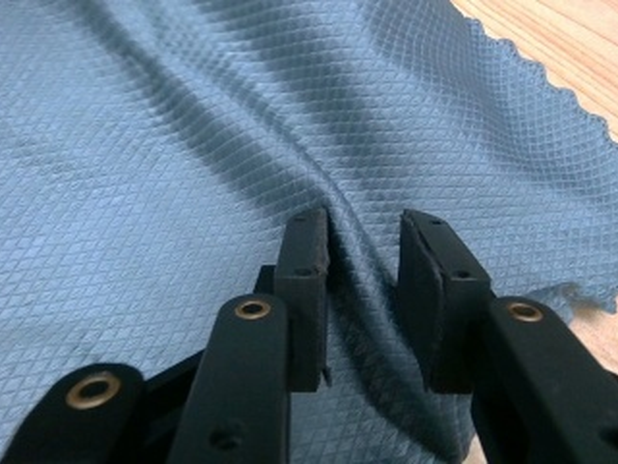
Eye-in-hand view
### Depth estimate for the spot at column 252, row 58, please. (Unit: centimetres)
11.2 centimetres.

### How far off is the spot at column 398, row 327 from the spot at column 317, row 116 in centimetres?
5.5 centimetres.

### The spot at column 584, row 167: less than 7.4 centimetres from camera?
No.

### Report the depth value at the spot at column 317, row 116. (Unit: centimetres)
10.6 centimetres.

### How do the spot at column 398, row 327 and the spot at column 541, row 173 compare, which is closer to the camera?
The spot at column 398, row 327.

